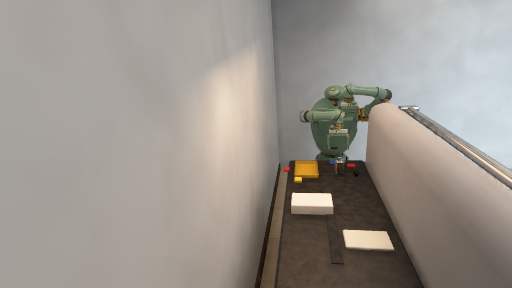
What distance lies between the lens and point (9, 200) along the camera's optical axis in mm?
322

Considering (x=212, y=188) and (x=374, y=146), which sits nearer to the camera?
(x=212, y=188)

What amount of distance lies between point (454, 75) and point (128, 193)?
3.485 metres

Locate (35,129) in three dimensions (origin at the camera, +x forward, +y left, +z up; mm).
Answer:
(355, 291, 19)

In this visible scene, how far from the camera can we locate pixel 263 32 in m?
2.372

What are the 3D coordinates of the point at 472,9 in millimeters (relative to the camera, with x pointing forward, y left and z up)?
(2675, -2157, 1340)

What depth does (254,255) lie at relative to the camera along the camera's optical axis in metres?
1.824

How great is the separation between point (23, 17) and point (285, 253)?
1155mm

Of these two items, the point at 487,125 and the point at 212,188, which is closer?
the point at 212,188

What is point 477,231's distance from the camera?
2.298ft

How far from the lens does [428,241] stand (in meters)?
0.964

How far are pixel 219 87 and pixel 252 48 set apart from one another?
0.855 metres

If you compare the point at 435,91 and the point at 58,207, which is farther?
the point at 435,91

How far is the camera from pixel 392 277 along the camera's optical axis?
1.036 metres

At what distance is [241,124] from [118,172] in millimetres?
1023

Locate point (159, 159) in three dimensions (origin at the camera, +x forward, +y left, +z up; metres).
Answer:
(0.655, 0.235, -0.038)

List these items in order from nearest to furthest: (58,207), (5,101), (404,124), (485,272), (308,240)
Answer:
1. (5,101)
2. (58,207)
3. (485,272)
4. (308,240)
5. (404,124)

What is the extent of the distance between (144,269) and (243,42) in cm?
133.4

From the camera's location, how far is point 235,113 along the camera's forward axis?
137.7cm

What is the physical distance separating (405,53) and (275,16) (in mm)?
1473

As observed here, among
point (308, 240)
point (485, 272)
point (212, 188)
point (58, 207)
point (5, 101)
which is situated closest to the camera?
point (5, 101)

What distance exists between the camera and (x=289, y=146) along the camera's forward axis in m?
3.526

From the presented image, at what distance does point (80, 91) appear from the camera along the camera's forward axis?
427 mm
